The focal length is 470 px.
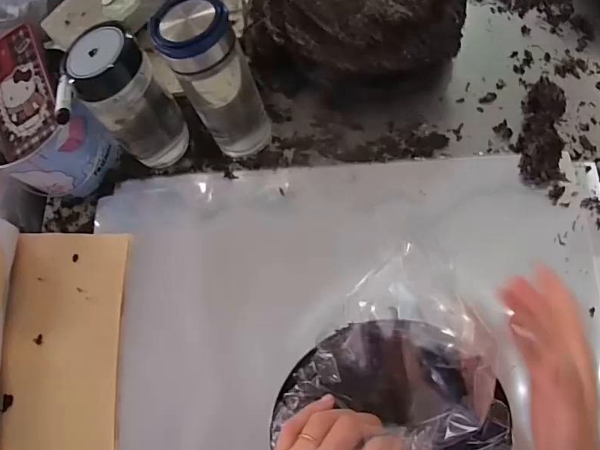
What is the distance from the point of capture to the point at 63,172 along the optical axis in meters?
0.459

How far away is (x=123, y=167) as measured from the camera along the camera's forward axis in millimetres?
530

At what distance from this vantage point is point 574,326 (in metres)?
0.282

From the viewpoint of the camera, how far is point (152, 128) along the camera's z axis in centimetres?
45.6

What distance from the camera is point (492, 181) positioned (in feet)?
1.507

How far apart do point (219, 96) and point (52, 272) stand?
0.273m

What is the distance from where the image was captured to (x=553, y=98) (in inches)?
18.66

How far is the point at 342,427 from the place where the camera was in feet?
0.951

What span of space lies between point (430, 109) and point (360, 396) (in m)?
0.335

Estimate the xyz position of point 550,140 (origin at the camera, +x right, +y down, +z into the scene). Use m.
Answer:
(0.271, -0.097, 0.453)

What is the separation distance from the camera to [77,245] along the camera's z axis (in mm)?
488

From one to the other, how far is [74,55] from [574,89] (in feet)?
1.828

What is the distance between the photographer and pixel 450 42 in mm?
450

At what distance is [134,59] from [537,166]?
41.1 centimetres

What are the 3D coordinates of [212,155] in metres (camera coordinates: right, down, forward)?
(-0.099, -0.078, 0.518)

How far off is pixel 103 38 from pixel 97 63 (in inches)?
1.21

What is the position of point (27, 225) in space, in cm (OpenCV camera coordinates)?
(-34.5, -0.5, 51.7)
